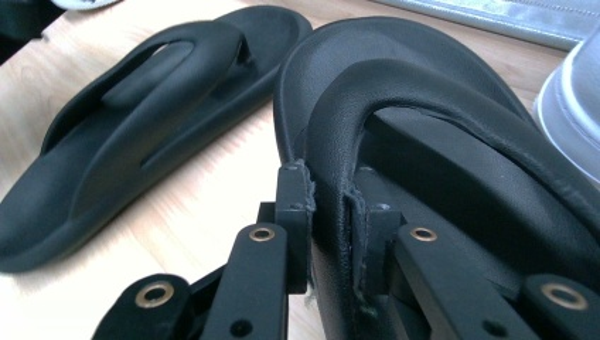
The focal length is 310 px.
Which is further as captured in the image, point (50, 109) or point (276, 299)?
point (50, 109)

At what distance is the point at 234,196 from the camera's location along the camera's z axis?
8.06 inches

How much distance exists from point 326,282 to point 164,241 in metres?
0.154

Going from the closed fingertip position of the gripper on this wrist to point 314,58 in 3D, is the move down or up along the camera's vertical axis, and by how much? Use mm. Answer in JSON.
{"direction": "up", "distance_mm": 66}

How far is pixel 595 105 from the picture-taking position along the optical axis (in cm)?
12.0

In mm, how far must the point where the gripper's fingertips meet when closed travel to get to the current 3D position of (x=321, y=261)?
32

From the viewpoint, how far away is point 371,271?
0.078 meters

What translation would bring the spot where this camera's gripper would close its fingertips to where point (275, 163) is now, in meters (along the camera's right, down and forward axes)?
(-0.025, -0.011, 0.094)

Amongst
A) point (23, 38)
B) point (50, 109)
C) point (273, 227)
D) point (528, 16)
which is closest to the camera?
point (273, 227)

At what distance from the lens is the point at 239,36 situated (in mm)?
208

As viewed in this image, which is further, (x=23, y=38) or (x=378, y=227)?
(x=23, y=38)

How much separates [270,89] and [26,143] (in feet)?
0.867

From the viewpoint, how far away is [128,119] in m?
0.185

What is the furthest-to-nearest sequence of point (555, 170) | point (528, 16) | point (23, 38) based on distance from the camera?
point (528, 16)
point (23, 38)
point (555, 170)

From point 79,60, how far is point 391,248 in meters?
0.408

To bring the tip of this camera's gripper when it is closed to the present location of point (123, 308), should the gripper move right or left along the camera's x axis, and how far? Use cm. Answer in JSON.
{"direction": "left", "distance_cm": 3.9}

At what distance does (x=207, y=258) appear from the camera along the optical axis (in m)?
0.190

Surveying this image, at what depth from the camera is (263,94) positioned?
0.727 feet

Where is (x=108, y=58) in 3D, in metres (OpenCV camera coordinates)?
(-0.205, -0.119, 0.328)

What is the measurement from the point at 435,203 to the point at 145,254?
0.183m

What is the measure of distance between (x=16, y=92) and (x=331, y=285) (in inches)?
17.49

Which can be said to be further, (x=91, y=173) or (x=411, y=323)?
(x=91, y=173)

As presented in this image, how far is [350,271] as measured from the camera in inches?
3.31

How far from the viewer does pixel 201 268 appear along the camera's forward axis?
18.8cm

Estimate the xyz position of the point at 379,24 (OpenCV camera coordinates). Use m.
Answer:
(0.045, -0.080, 0.169)

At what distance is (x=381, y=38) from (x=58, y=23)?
448 millimetres

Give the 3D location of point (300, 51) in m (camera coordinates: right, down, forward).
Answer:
(0.001, -0.064, 0.166)
